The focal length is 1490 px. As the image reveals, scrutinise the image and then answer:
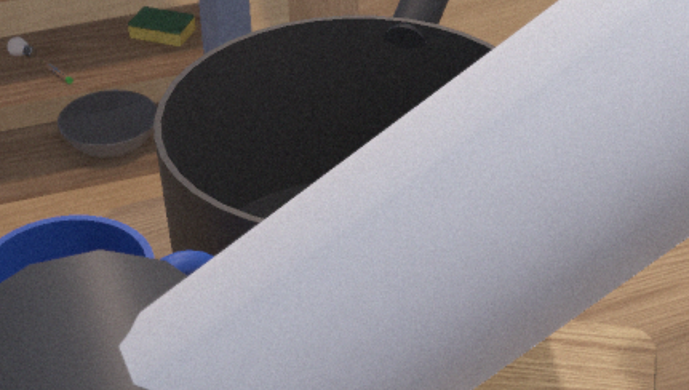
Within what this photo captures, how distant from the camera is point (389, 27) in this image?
0.71 meters

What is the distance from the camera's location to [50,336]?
425 millimetres

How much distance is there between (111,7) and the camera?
283.0 cm

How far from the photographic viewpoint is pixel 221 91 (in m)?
0.70

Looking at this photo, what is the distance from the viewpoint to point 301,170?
0.75m

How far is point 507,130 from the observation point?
0.39 metres

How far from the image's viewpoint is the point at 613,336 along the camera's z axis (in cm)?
66.5

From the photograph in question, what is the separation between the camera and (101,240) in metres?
0.57
